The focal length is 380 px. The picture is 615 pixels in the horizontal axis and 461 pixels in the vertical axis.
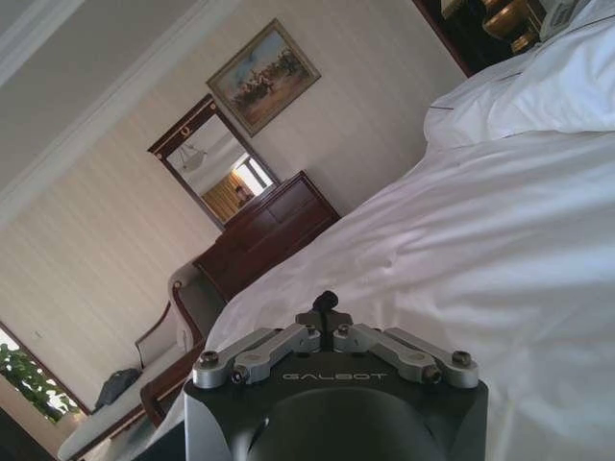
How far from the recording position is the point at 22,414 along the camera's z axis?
409.0 cm

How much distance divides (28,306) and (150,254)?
135.3cm

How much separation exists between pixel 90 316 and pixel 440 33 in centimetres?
403.5

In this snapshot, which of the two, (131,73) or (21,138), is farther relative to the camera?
(131,73)

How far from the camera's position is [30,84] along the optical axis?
8.141ft

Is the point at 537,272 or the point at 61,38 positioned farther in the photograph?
the point at 61,38

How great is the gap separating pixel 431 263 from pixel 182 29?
3.372 meters

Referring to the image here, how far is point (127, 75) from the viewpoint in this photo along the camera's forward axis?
3181mm

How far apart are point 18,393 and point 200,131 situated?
12.285 ft

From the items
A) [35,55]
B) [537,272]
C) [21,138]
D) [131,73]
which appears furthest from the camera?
[131,73]

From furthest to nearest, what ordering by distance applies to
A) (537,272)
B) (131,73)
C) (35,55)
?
1. (131,73)
2. (35,55)
3. (537,272)

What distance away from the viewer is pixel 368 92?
10.510 feet

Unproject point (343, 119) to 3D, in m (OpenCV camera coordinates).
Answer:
(0.343, -0.987, 3.252)

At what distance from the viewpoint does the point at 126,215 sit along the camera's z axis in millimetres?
3461

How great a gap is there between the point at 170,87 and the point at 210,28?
607 millimetres

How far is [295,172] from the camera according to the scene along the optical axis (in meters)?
3.336

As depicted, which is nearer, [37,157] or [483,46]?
[483,46]

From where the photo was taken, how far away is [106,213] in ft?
11.365

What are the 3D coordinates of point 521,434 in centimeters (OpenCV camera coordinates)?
(15.7, 14.6, 27.0)

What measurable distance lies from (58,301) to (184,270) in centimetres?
165.4

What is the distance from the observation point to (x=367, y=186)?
131.65 inches

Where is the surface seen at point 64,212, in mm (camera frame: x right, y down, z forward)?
(-2224, -194, 3472)

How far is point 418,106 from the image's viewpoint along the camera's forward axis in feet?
10.513
